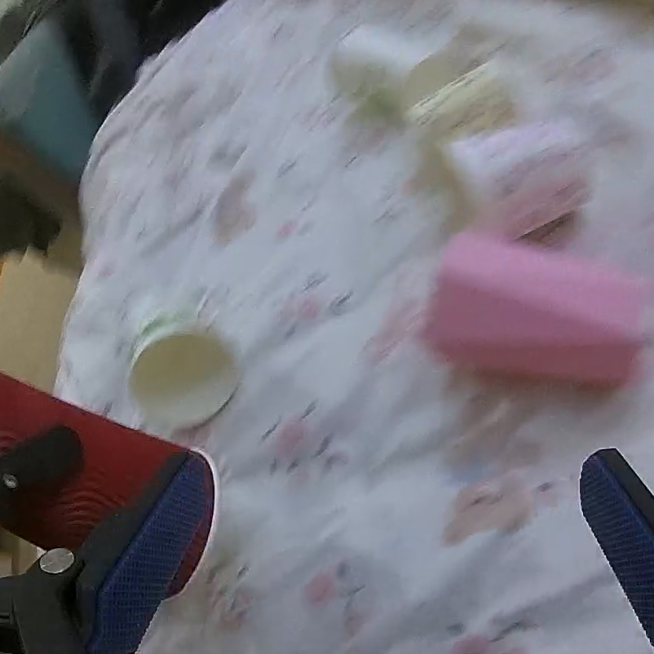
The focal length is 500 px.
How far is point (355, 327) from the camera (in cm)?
30.7
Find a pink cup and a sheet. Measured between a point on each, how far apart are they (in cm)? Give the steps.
Pink cup: at (510, 307), depth ≈ 21.4 cm
Sheet: at (402, 624), depth ≈ 21.0 cm
Gap across the image ≈ 15.9 cm
Depth gap = 21.4 - 21.0 = 0.4 cm
Straight-line distance = √(gap across the image² + depth gap²) = √(15.9² + 0.4²) = 15.9 cm
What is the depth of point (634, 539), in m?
0.08
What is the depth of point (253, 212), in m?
0.40
